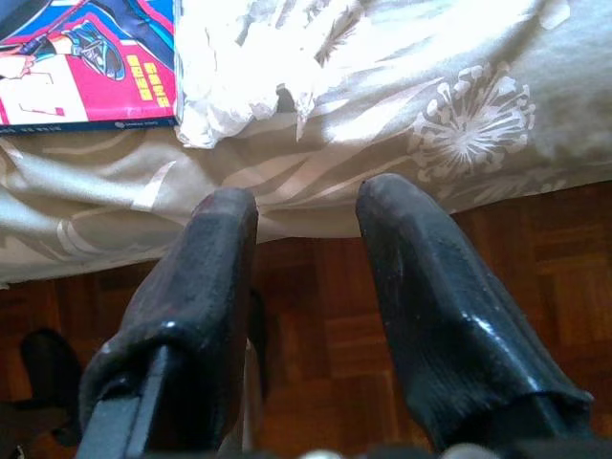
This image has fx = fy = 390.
> Report the depth value at the spot at (x=420, y=257). Report lengths in cm. Return JSON.
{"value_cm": 6.4}
> Give me the depth of the leaf-patterned sheet at (x=402, y=95). Report lengths in cm. Return JSON.
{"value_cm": 24.5}
> Could you estimate how far the spot at (x=272, y=300) is from the camera? Report lengths in cm. Return JSON.
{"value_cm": 69.1}
